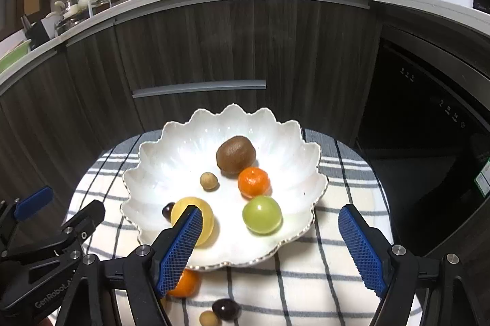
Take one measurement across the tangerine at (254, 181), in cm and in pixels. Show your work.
True span ≈ 4.6 cm
Opposite edges: (237, 186), (269, 178)
Apparent span = √((269 − 237)² + (186 − 178)²) = 33 px
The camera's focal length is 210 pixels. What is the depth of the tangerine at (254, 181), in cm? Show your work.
Distance = focal length × true span / apparent span = 210 × 4.6 / 33 = 29.3 cm
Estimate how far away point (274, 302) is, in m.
0.20
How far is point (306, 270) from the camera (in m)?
0.23
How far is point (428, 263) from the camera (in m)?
0.06
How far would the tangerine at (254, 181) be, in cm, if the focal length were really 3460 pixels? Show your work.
Distance = focal length × true span / apparent span = 3460 × 4.6 / 33 = 482.3 cm
